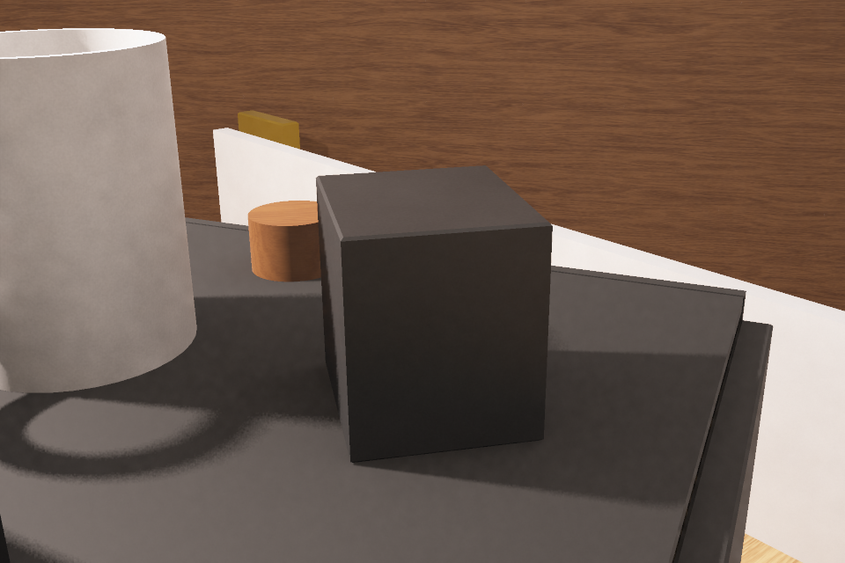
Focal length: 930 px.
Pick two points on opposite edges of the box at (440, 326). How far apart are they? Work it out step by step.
Actual span ≈ 8.5 cm
Endpoints: (432, 169), (447, 451)
Apparent span = √((447 − 432)² + (451 − 169)²) = 282 px
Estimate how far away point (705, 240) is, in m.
2.325
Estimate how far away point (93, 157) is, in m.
0.268
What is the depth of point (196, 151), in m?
2.531
